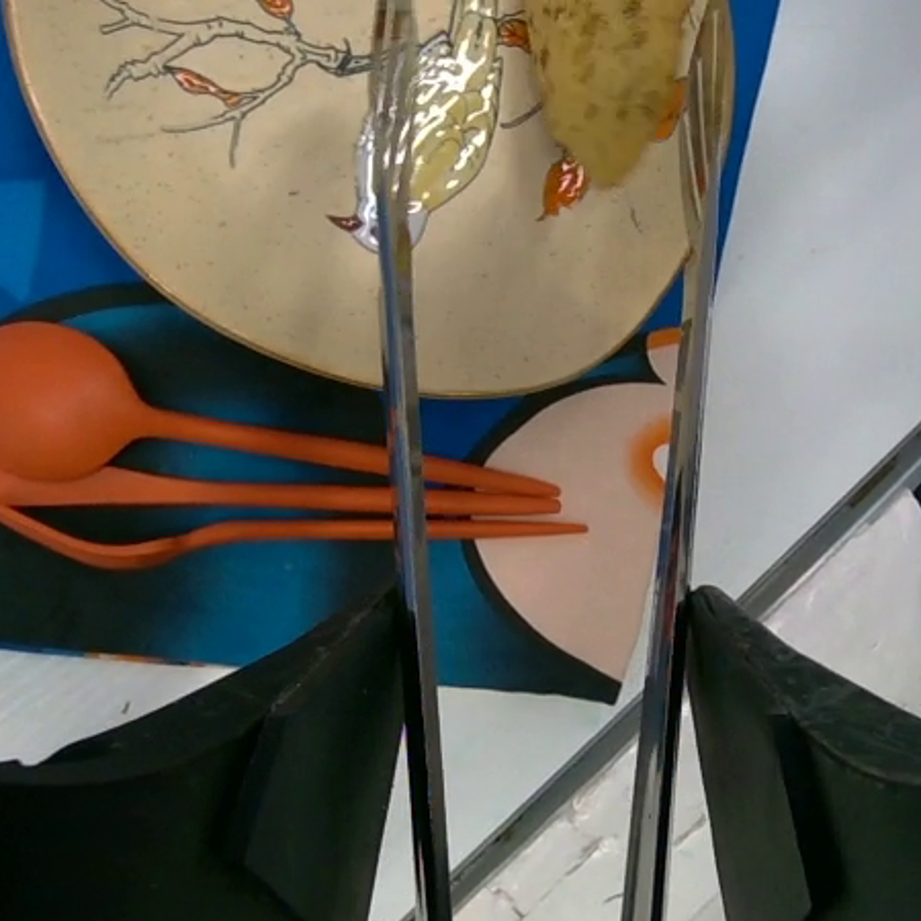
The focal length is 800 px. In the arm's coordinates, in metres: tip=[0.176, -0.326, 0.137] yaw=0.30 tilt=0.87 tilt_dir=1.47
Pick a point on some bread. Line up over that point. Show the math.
Bread: pixel (604, 52)
Spot straight below the gripper: (404, 516)
Offset right in the image ≈ 0.056 m
Offset up in the image ≈ 0.140 m
Image right, in the arm's axes = (cos(yaw), sin(yaw)) = (cos(0.30), sin(0.30)) = (0.955, 0.296)
Image up, in the arm's axes = (-sin(yaw), cos(yaw)) = (-0.296, 0.955)
Move = offset right * image right + offset up * image up = 0.056 * (0.955, 0.296) + 0.140 * (-0.296, 0.955) = (0.012, 0.150) m
New position = tip + move = (0.176, -0.326) + (0.012, 0.150) = (0.188, -0.176) m
Distance to move = sqrt(0.012^2 + 0.150^2) = 0.150 m
Lined up before the move (within 0.02 m)? 0.150 >= 0.02, so no
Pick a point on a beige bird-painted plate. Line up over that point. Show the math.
Beige bird-painted plate: pixel (203, 127)
Spot straight below the gripper: (404, 516)
Offset right in the image ≈ -0.054 m
Offset up in the image ≈ 0.111 m
Image right, in the arm's axes = (cos(yaw), sin(yaw)) = (cos(0.30), sin(0.30)) = (0.955, 0.296)
Image up, in the arm's axes = (-sin(yaw), cos(yaw)) = (-0.296, 0.955)
Move = offset right * image right + offset up * image up = -0.054 * (0.955, 0.296) + 0.111 * (-0.296, 0.955) = (-0.084, 0.090) m
New position = tip + move = (0.176, -0.326) + (-0.084, 0.090) = (0.092, -0.236) m
Distance to move = sqrt((-0.084)^2 + 0.090^2) = 0.123 m
Lined up before the move (within 0.02 m)? 0.123 >= 0.02, so no
